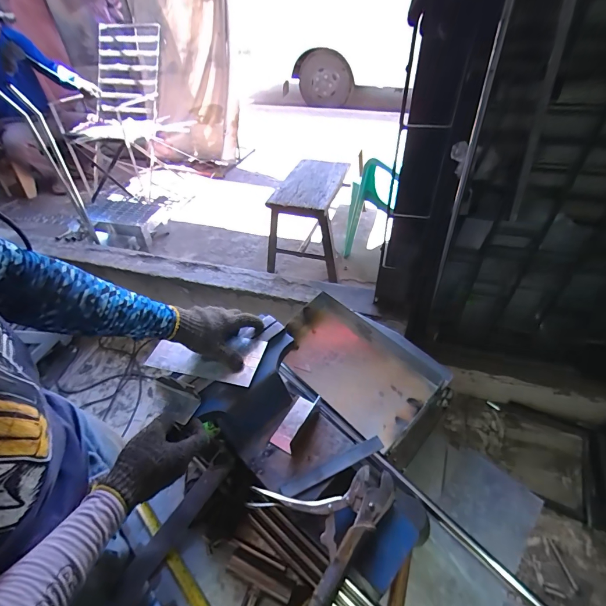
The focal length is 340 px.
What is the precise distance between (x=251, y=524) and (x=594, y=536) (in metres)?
1.122

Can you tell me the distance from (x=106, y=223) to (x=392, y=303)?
1.439 m

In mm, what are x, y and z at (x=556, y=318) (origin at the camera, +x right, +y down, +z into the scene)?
(839, 53, 1109)

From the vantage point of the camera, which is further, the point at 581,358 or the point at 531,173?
the point at 581,358

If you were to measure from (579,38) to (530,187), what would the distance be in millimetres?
353

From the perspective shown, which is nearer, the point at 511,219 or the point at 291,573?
the point at 291,573

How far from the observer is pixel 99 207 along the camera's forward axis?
5.978 feet

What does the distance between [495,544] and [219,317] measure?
2.149ft

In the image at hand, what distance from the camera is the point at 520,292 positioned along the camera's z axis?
1086mm

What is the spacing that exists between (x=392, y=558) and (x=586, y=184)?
0.992m

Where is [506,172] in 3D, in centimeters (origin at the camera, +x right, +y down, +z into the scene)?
(55.6, -35.6, 91.5)

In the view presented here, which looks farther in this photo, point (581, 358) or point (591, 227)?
point (581, 358)

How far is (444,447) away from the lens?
744 millimetres

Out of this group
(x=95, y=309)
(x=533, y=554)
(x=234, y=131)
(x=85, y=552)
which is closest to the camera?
(x=85, y=552)

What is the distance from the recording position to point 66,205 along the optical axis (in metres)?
1.985

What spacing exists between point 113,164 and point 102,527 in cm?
228.3

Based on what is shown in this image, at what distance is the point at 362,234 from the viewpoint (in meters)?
1.848

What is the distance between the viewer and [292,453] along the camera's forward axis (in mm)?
567

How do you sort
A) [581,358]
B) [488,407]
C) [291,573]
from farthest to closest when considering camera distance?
[488,407], [581,358], [291,573]

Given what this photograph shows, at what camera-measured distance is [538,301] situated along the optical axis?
42.89 inches

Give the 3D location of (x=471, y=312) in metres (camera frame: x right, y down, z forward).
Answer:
(0.611, 0.033, 1.218)

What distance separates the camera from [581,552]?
1012 millimetres

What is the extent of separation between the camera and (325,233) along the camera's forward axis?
1.365m
